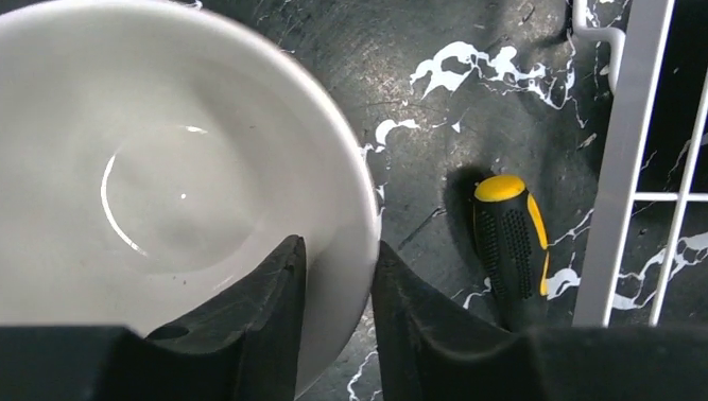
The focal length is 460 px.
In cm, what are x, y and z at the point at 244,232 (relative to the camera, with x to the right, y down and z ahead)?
(-3.9, 1.1, 16.1)

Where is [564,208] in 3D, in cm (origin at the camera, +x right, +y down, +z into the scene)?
(8.8, 0.3, 19.4)

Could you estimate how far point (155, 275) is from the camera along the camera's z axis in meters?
0.160

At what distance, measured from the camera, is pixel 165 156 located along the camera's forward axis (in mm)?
153

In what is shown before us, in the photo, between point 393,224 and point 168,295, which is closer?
point 168,295

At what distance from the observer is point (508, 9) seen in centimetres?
17.0

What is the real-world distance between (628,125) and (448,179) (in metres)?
0.067

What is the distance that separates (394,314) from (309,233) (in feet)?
0.193

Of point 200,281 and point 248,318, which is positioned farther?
point 200,281

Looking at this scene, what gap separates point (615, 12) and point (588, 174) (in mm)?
64

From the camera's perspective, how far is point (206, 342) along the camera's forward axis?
0.226 ft

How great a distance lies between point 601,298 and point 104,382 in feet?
0.488

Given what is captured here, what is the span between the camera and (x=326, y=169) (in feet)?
0.423

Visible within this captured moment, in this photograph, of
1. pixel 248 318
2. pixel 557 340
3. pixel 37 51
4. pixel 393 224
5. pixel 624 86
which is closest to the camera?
pixel 557 340

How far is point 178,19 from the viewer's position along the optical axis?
0.106 metres

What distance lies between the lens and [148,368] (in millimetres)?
39

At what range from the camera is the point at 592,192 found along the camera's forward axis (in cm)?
19.4
